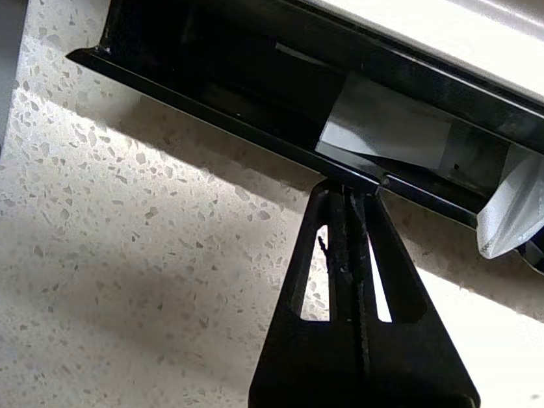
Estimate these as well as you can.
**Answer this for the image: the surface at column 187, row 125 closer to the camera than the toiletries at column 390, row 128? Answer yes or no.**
no

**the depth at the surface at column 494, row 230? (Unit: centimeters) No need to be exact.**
It's about 11 cm away.

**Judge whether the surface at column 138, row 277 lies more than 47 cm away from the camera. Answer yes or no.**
no

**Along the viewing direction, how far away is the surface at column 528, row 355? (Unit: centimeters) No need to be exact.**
16 cm or so.

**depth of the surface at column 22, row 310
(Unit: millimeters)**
Somewhere near 212 mm.

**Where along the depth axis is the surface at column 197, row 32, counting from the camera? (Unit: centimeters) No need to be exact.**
That's 15 cm.

